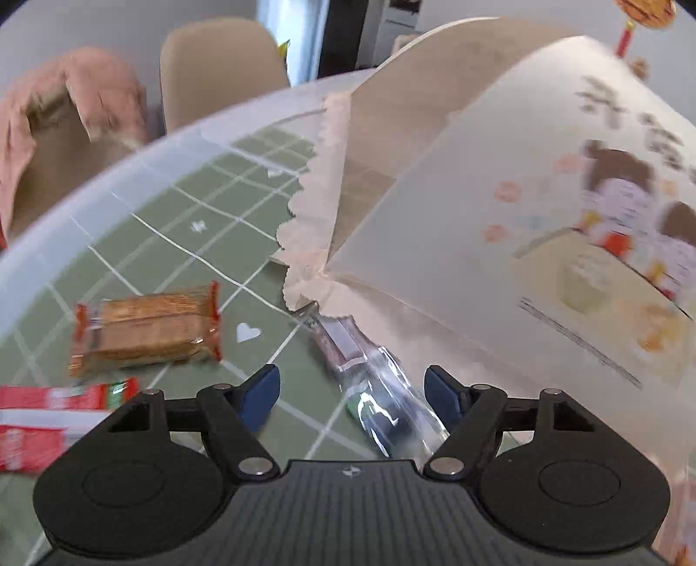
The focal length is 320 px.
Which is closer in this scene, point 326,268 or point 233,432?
point 233,432

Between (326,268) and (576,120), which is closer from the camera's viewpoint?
(576,120)

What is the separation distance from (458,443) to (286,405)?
0.124 meters

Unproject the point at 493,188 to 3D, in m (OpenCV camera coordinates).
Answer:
(0.082, -0.062, 0.166)

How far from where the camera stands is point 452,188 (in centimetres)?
17.5

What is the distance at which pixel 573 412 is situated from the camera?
7.1cm

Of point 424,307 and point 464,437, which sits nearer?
point 464,437

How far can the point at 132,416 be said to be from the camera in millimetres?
68

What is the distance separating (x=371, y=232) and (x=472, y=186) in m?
0.069

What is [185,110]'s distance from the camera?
0.616 meters

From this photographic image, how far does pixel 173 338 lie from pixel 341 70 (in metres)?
3.536

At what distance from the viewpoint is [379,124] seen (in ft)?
1.274

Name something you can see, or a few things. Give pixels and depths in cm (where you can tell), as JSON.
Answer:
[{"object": "white paper bag", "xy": [479, 209], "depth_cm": 17.3}, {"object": "brown biscuit pack", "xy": [148, 331], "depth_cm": 15.7}, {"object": "pink garment", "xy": [87, 87]}, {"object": "red packet", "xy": [39, 418]}, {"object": "green checked tablecloth", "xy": [174, 227], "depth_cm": 23.5}]

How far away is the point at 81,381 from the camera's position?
14.9 centimetres

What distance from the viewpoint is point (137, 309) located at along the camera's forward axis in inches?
6.35

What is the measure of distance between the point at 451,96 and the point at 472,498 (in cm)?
55.3

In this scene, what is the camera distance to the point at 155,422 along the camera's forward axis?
6.3 centimetres

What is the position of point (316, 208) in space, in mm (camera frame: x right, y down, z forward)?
(-28, -72, 258)
